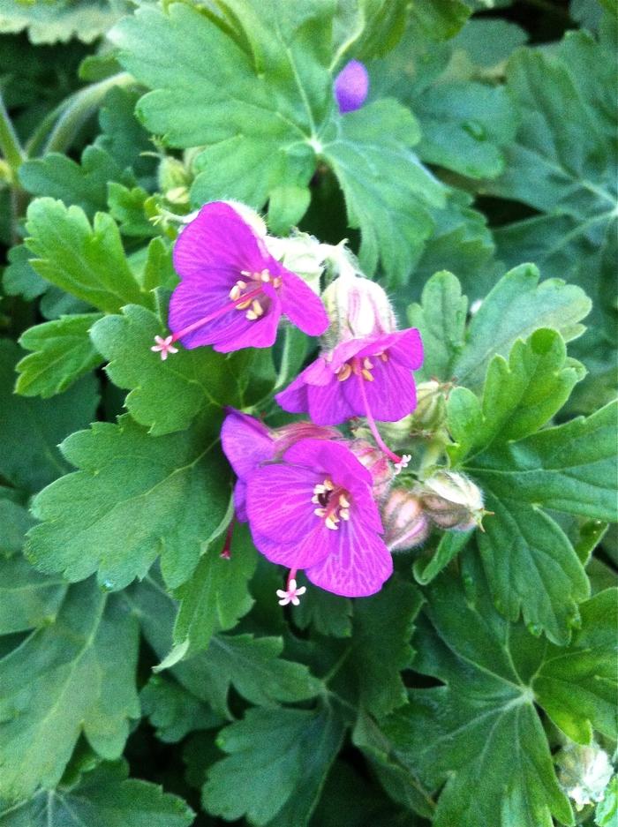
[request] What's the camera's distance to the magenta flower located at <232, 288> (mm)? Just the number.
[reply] 177
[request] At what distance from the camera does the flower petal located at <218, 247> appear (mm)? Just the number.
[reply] 173
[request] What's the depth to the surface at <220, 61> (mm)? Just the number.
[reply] 196
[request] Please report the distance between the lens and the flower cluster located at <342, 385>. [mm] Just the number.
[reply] 176
